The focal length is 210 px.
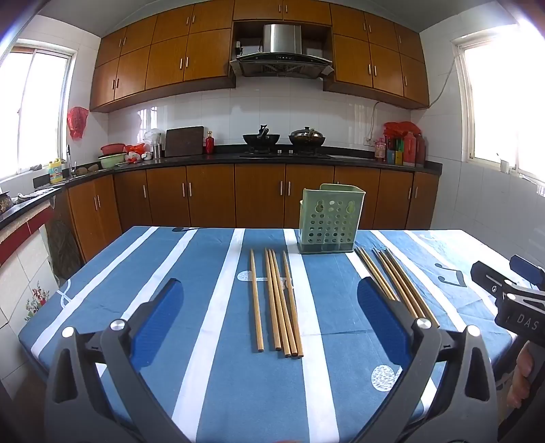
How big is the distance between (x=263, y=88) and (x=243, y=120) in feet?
1.339

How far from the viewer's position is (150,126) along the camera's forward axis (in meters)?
1.899

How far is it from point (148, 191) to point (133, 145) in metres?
0.941

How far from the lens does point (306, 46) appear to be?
1.648 meters

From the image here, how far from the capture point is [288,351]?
219 millimetres

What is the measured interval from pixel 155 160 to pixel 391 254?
6.653 feet

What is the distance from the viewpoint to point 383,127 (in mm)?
1972

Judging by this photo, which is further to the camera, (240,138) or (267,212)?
(240,138)

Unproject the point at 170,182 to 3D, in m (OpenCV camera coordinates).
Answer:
(-0.832, -0.324, 1.548)

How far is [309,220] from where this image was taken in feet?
1.433

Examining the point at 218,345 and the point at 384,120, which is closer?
the point at 218,345

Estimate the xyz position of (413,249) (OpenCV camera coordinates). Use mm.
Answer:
(389, 75, 476)

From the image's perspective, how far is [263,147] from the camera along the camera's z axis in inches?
67.77

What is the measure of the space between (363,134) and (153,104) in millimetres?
2389

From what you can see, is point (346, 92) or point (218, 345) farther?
point (346, 92)

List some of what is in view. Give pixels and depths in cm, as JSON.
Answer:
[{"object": "pale green perforated utensil holder", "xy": [329, 222], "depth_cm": 44.3}, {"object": "counter", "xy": [211, 307], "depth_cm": 29.5}]

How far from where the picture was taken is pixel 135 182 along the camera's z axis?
1529 mm

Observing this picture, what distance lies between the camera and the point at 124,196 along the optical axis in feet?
5.143
